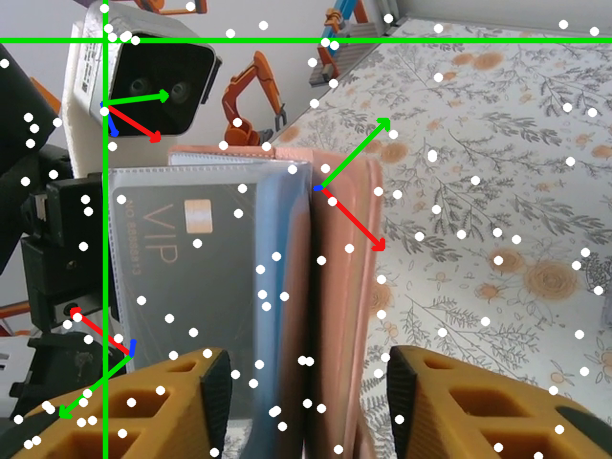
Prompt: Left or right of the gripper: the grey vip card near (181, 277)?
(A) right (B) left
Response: B

